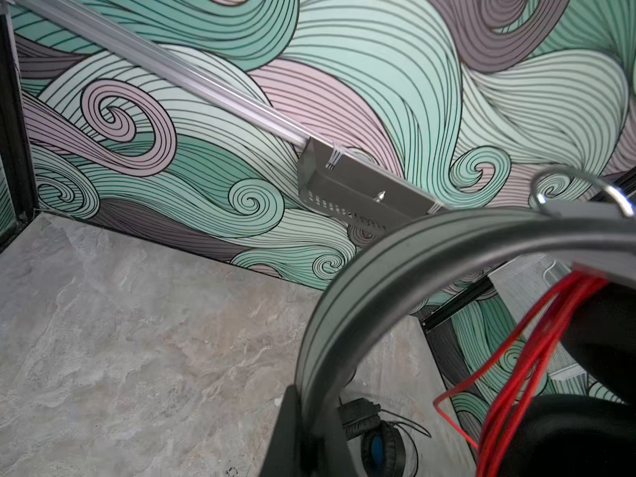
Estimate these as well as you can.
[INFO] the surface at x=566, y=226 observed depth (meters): 0.07
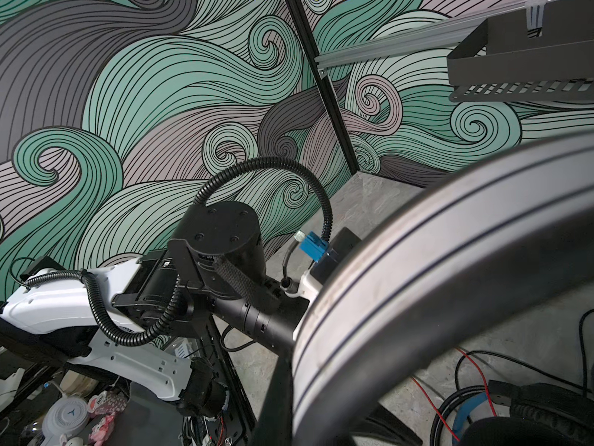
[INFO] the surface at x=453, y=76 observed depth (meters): 0.37
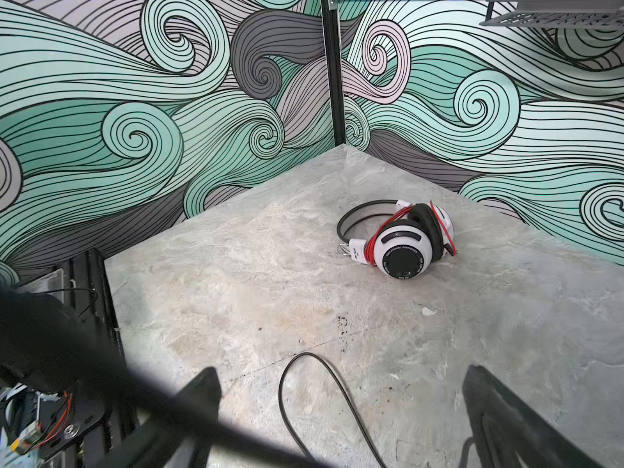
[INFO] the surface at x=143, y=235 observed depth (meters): 0.72
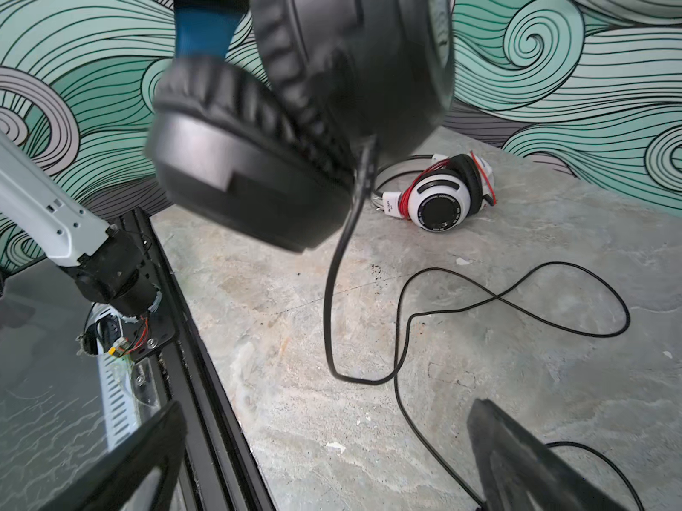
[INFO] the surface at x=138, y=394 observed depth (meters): 0.40
